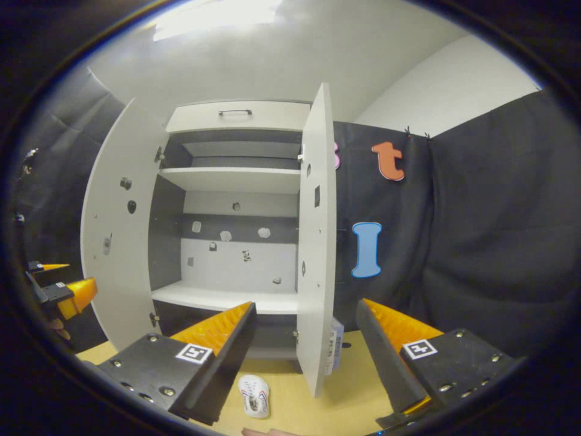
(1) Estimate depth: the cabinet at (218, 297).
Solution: 582 mm or so.
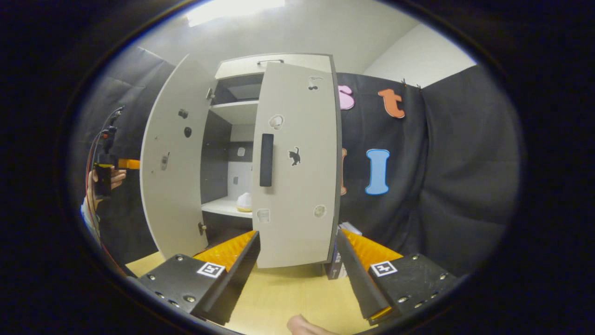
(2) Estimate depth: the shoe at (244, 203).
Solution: 493 mm or so.
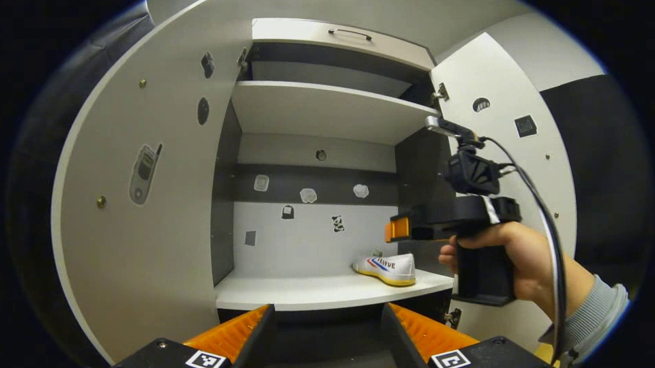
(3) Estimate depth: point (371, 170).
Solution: 651 mm or so.
